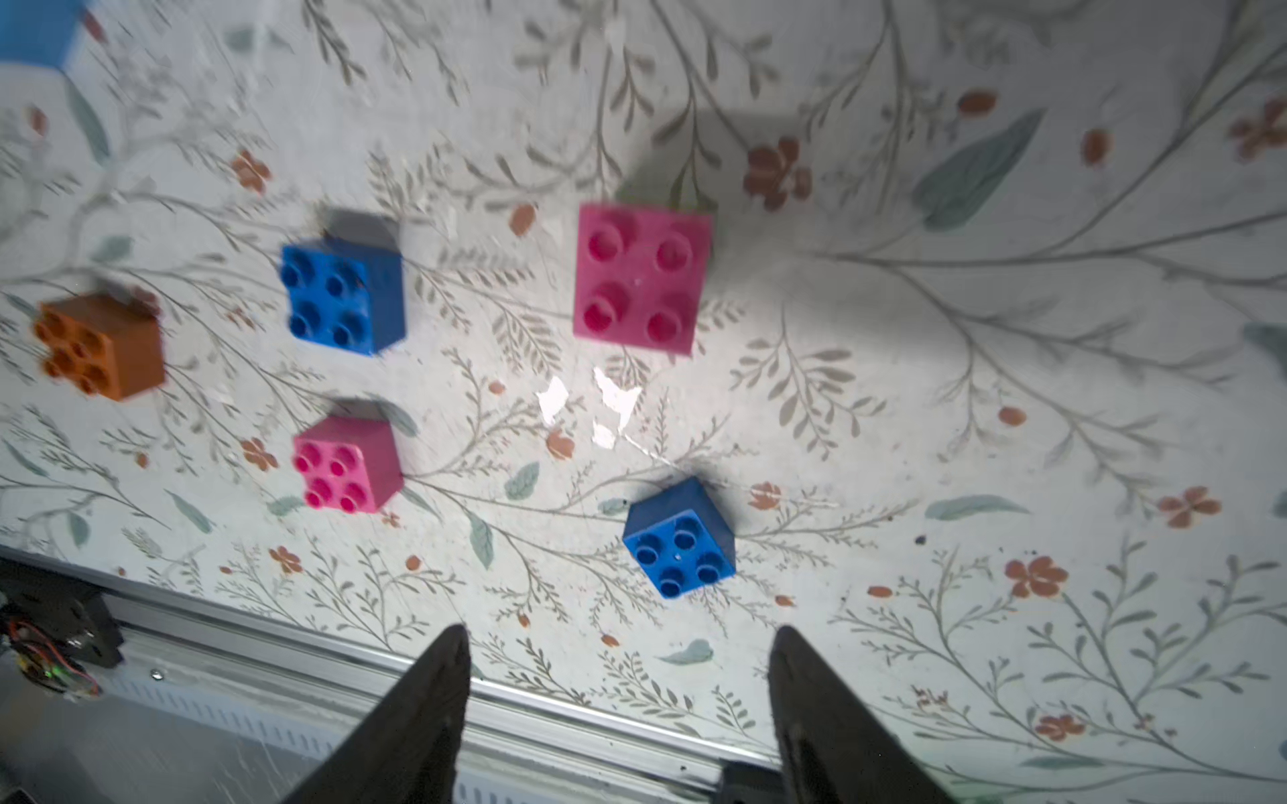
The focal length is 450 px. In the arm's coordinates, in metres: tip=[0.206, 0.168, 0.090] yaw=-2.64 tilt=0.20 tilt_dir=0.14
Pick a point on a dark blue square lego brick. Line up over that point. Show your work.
Dark blue square lego brick: pixel (676, 537)
Spot straight below the gripper: (669, 446)
Offset right in the image ~ 0.006 m
Offset up in the image ~ -0.024 m
Image right, in the arm's axes = (cos(yaw), sin(yaw)) = (cos(-2.64), sin(-2.64)) = (-0.877, -0.481)
Image up, in the arm's axes = (-sin(yaw), cos(yaw)) = (0.481, -0.877)
Move = offset right * image right + offset up * image up = 0.006 * (-0.877, -0.481) + (-0.024) * (0.481, -0.877) = (-0.017, 0.018) m
Goal = tip + move = (0.206, 0.168) + (-0.017, 0.018) = (0.189, 0.186) m
Length of the move = sqrt((-0.017)**2 + 0.018**2) = 0.025 m
Lined up to begin with (within 0.02 m)? 0.025 >= 0.02, so no
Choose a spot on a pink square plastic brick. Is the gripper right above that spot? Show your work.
Pink square plastic brick: pixel (641, 249)
Spot straight below the gripper: (669, 446)
Offset right in the image ~ -0.005 m
Offset up in the image ~ 0.072 m
Image right, in the arm's axes = (cos(yaw), sin(yaw)) = (cos(-2.64), sin(-2.64)) = (-0.877, -0.481)
Image up, in the arm's axes = (-sin(yaw), cos(yaw)) = (0.481, -0.877)
Move = offset right * image right + offset up * image up = -0.005 * (-0.877, -0.481) + 0.072 * (0.481, -0.877) = (0.039, -0.061) m
Goal = tip + move = (0.206, 0.168) + (0.039, -0.061) = (0.245, 0.107) m
Length of the move = sqrt(0.039**2 + (-0.061)**2) = 0.072 m
Lined up (within 0.02 m)? 0.072 >= 0.02, so no
